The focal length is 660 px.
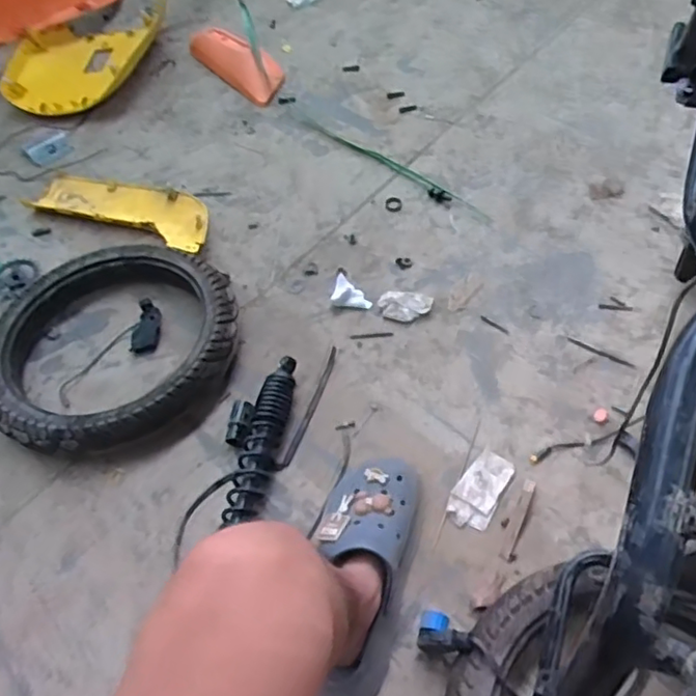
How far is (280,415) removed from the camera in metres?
0.884

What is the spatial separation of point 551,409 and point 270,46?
3.354ft

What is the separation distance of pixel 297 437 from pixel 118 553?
0.256 meters

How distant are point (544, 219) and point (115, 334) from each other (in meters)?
0.702

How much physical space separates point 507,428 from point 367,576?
0.296 meters

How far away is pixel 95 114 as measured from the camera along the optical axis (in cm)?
133.1

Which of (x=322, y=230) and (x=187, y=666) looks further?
(x=322, y=230)

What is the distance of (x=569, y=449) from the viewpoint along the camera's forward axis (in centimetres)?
84.2

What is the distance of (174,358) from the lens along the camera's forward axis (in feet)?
3.219

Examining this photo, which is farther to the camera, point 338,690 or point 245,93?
point 245,93

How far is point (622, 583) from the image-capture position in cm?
34.2

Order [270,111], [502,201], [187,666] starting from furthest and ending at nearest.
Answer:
1. [270,111]
2. [502,201]
3. [187,666]

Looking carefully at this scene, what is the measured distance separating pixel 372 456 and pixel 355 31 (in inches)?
41.46

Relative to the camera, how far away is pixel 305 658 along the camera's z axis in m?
0.334

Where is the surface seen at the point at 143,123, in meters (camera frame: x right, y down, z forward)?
(-0.408, -0.447, 1.323)

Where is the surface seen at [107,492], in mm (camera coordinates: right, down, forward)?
(-306, 184, 857)

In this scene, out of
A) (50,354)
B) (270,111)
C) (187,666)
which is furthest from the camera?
(270,111)

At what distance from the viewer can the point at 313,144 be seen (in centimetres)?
125.1

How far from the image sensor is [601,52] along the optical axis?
1.338 meters

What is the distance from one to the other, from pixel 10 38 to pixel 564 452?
1.400 meters

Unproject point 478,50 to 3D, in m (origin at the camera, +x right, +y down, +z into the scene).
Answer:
(0.274, -0.624, 1.362)

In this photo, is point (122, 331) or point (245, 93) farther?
point (245, 93)

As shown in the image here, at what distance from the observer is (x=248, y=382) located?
3.069ft
